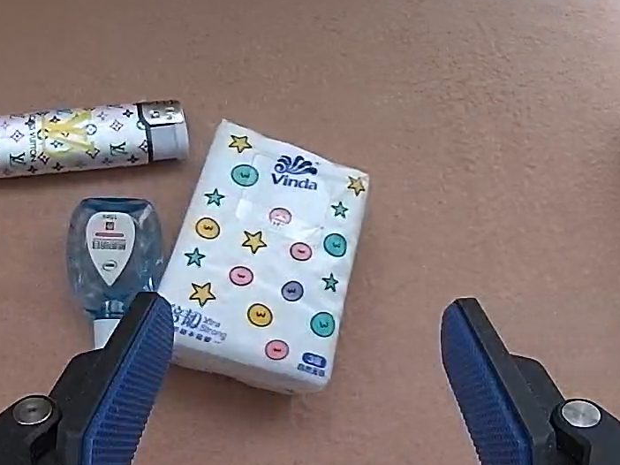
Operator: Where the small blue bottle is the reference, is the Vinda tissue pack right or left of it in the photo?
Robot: Right
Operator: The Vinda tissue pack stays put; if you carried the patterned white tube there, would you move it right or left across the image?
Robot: Right
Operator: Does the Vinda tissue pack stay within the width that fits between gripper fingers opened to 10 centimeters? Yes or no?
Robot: Yes
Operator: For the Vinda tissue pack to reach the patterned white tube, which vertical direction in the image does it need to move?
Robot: Up
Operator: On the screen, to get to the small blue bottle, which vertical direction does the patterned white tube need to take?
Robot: Down
